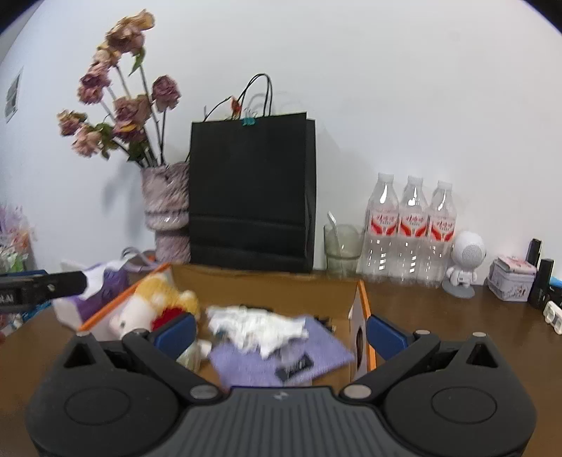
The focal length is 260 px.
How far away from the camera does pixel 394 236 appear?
48.3 centimetres

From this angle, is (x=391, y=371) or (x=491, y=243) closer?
(x=391, y=371)

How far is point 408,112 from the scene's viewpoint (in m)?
0.435

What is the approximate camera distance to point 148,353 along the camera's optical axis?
0.232 ft

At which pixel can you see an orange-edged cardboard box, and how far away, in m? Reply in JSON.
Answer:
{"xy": [365, 302], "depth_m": 0.318}

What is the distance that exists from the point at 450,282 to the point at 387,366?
54.2cm

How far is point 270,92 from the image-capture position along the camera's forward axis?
1.619 feet

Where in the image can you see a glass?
(342, 246)

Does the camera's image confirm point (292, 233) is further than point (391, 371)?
Yes

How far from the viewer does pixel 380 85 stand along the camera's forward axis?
430 millimetres

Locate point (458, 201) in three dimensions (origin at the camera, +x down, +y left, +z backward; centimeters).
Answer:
(-11.3, -38.2, -46.3)

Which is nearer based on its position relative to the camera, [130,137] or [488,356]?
[488,356]

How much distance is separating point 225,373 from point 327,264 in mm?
361

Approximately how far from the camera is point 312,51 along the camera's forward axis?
0.439m

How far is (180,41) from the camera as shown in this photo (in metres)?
0.492

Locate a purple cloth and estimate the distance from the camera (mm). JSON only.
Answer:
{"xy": [281, 358], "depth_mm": 251}

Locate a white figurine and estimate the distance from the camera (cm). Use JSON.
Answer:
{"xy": [463, 264], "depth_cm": 44.4}

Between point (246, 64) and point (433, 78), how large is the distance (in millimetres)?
420

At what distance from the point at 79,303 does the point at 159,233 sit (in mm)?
289

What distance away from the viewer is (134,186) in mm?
689

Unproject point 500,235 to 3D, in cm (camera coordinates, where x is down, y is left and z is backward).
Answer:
(-4.3, -51.0, -45.0)
